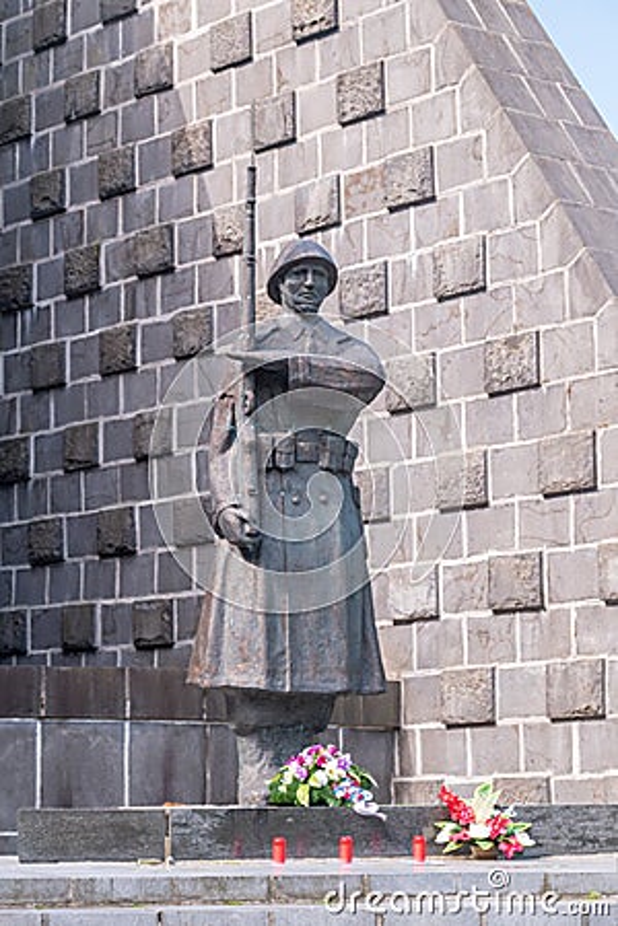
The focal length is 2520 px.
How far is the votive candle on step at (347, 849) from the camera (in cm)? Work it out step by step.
Endpoints: (346, 835), (346, 864)
Real size ≈ 11.7 cm
Size in the image = 864 - 835 = 29 px
Distance from the camera = focal length · real size / size in the image = 2520 · 11.7 / 29 = 1016.7 cm
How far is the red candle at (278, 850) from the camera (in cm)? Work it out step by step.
Endpoints: (279, 836), (279, 864)
Real size ≈ 11.2 cm
Size in the image = 864 - 836 = 28 px
Distance from the camera = focal length · real size / size in the image = 2520 · 11.2 / 28 = 1008.0 cm
